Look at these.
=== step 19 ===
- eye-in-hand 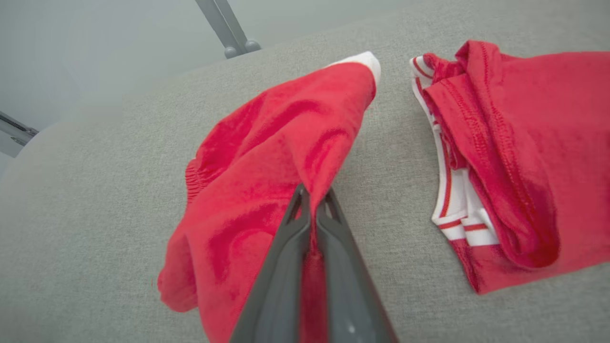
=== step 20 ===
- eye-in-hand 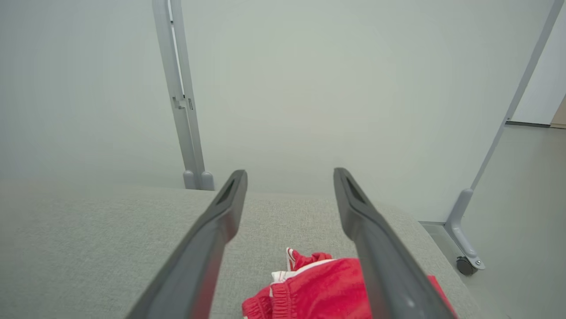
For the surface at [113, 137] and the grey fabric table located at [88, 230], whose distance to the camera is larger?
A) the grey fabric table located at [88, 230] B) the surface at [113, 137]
B) the surface at [113, 137]
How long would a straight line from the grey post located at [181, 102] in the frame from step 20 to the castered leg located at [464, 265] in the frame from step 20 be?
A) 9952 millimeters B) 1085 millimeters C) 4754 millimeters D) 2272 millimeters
B) 1085 millimeters
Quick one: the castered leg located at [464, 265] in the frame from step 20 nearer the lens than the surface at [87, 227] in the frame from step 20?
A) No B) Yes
A) No
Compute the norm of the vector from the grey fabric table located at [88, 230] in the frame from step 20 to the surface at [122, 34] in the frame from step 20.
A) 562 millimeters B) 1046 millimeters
A) 562 millimeters
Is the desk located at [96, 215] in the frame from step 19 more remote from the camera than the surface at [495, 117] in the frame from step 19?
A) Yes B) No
A) Yes
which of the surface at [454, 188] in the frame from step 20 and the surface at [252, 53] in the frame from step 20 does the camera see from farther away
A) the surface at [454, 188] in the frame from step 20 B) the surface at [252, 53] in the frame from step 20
A) the surface at [454, 188] in the frame from step 20
